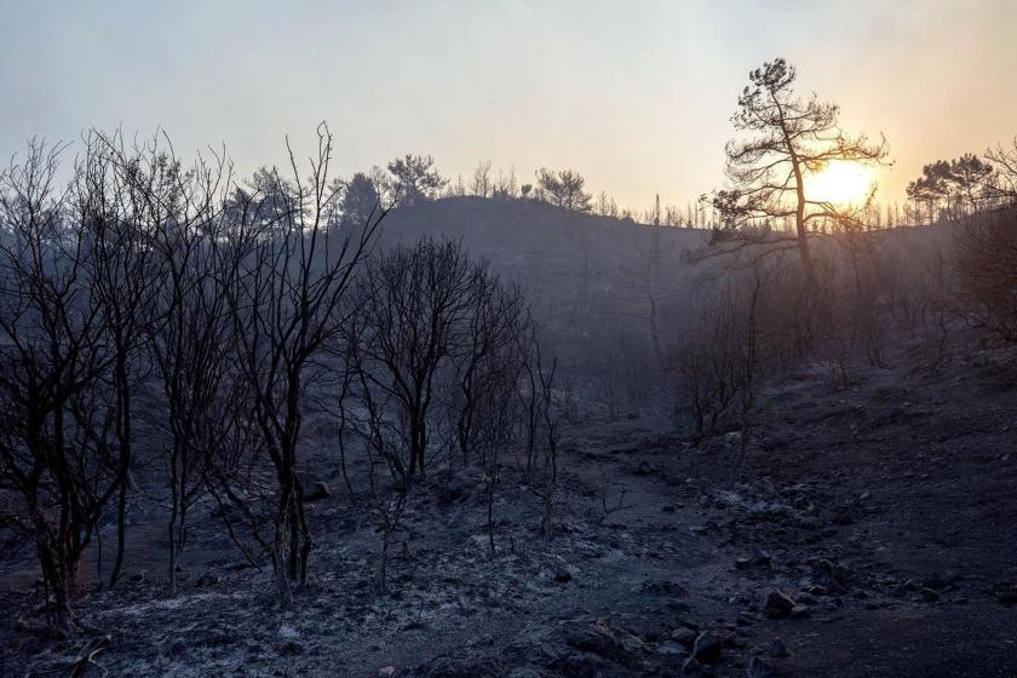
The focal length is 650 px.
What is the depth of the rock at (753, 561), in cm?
614.1
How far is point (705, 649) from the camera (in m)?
3.992
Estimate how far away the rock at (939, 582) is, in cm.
507.4
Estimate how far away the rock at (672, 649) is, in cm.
414.1
